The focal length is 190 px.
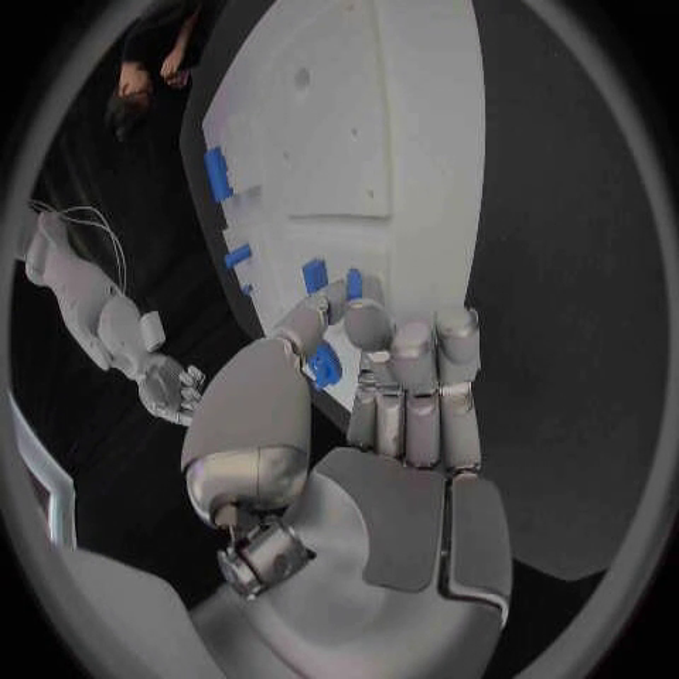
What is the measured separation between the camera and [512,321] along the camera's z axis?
3.52 inches

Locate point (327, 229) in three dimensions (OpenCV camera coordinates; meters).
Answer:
(-0.013, -0.071, 0.146)

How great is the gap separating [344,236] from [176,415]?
36.1cm

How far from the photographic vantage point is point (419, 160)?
0.272 ft

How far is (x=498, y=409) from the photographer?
0.123m

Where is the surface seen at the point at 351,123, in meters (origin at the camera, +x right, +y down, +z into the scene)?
(0.005, -0.102, 0.087)

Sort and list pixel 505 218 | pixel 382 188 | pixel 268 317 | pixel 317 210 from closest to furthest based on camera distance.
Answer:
pixel 505 218 < pixel 382 188 < pixel 317 210 < pixel 268 317

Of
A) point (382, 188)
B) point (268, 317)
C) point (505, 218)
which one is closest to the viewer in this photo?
point (505, 218)

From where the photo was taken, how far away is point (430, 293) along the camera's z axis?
0.394 feet

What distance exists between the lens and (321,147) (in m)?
0.107

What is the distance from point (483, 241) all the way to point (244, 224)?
28.4cm

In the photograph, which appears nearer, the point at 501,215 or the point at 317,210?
the point at 501,215

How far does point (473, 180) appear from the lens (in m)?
0.071

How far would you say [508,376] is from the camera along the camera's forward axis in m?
0.106

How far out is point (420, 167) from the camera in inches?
3.33

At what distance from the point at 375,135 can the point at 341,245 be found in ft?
0.233

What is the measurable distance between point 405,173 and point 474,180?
0.039 meters

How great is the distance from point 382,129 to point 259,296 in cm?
29.5

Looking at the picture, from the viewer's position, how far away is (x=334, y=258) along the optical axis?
0.155 m

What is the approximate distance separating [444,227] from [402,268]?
38 millimetres

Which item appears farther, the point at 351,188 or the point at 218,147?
the point at 218,147

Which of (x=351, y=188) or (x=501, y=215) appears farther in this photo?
(x=351, y=188)

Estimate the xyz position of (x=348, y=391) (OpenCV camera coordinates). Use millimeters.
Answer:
(7, 58, 270)
